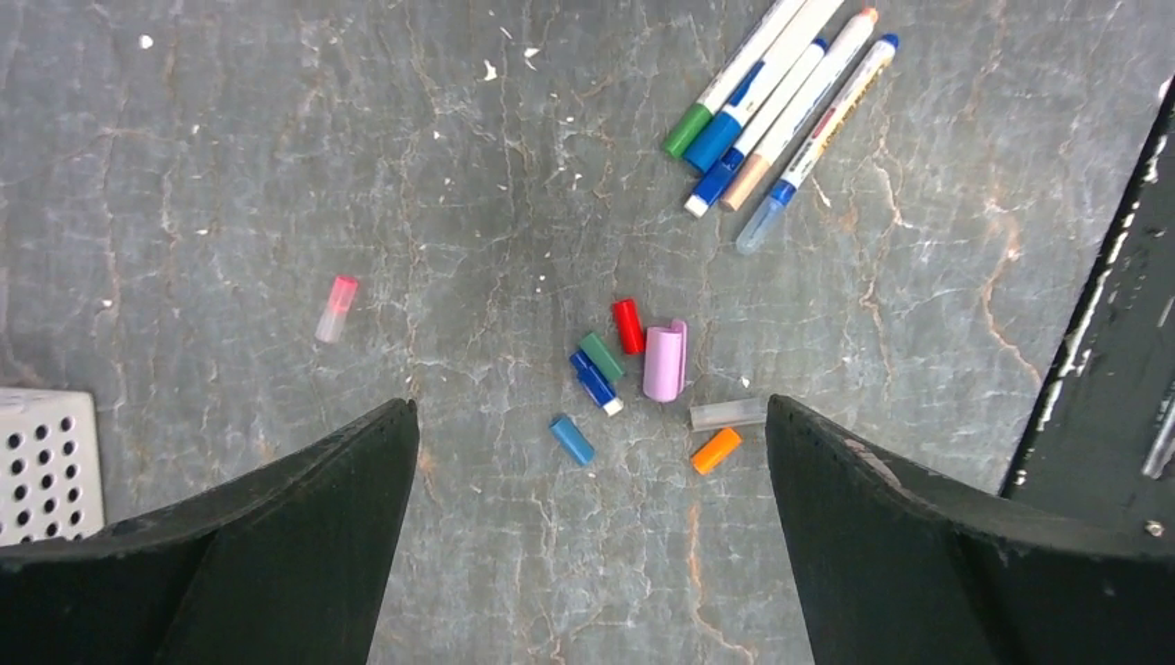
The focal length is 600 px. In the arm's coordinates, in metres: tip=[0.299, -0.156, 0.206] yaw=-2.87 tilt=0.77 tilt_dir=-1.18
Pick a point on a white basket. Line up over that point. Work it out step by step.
White basket: at (50, 474)
Spot straight below the gripper: (629, 325)
Gap right in the picture ≈ -0.333 m
Gap up in the picture ≈ -0.086 m
Picture right, in the arm's axes = (cos(yaw), sin(yaw)) = (cos(-2.87), sin(-2.87)) = (-0.963, -0.268)
Picture up, in the arm's axes = (-sin(yaw), cos(yaw)) = (0.268, -0.963)
Move = gap right × picture right + gap up × picture up = -0.333 × (-0.963, -0.268) + (-0.086) × (0.268, -0.963) = (0.298, 0.172) m
Goal = tip + move = (0.299, -0.156) + (0.298, 0.172) = (0.597, 0.016) m
Distance to move = √(0.298² + 0.172²) = 0.344 m
Already lined up (within 0.02 m)? 0.344 ≥ 0.02, so no
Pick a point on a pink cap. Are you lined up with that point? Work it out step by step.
Pink cap: at (663, 338)
Spot straight below the gripper: (629, 325)
Gap right in the picture ≈ 0.019 m
Gap up in the picture ≈ -0.006 m
Picture right, in the arm's axes = (cos(yaw), sin(yaw)) = (cos(-2.87), sin(-2.87)) = (-0.963, -0.268)
Picture up, in the arm's axes = (-sin(yaw), cos(yaw)) = (0.268, -0.963)
Move = gap right × picture right + gap up × picture up = 0.019 × (-0.963, -0.268) + (-0.006) × (0.268, -0.963) = (-0.020, 0.001) m
Goal = tip + move = (0.299, -0.156) + (-0.020, 0.001) = (0.279, -0.155) m
Distance to move = √((-0.020)² + 0.001²) = 0.02002 m
Lined up (within 0.02 m)? 0.02002 ≥ 0.02, so no
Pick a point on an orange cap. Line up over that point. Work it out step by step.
Orange cap: at (707, 457)
Spot straight below the gripper: (629, 325)
Gap right in the picture ≈ 0.046 m
Gap up in the picture ≈ -0.077 m
Picture right, in the arm's axes = (cos(yaw), sin(yaw)) = (cos(-2.87), sin(-2.87)) = (-0.963, -0.268)
Picture up, in the arm's axes = (-sin(yaw), cos(yaw)) = (0.268, -0.963)
Move = gap right × picture right + gap up × picture up = 0.046 × (-0.963, -0.268) + (-0.077) × (0.268, -0.963) = (-0.065, 0.062) m
Goal = tip + move = (0.299, -0.156) + (-0.065, 0.062) = (0.234, -0.094) m
Distance to move = √((-0.065)² + 0.062²) = 0.090 m
Already lined up (within 0.02 m)? 0.090 ≥ 0.02, so no
